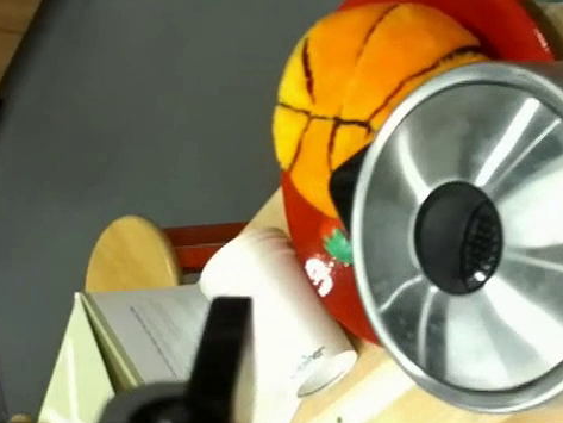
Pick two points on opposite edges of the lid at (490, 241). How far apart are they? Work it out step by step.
Real size ~ 11.7 cm
Edges: (469, 66), (512, 410)
Apparent size = sqrt((512 - 469)**2 + (410 - 66)**2) = 347 px
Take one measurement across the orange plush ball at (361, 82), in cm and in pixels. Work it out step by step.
Real size ~ 13.3 cm
Edges: (281, 166), (432, 8)
Apparent size = sqrt((432 - 281)**2 + (166 - 8)**2) = 219 px
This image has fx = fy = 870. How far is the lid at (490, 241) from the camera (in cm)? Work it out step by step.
Depth = focal length * real size / apparent size = 870 * 11.7 / 347 = 29.3 cm
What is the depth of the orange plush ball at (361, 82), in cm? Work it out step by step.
Depth = focal length * real size / apparent size = 870 * 13.3 / 219 = 52.8 cm
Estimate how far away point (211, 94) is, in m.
2.682
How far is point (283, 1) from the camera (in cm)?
243.0
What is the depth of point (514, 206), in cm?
27.7
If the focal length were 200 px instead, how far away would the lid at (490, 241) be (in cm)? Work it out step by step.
Depth = focal length * real size / apparent size = 200 * 11.7 / 347 = 6.7 cm
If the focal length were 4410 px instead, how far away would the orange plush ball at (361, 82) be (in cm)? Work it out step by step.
Depth = focal length * real size / apparent size = 4410 * 13.3 / 219 = 267.8 cm
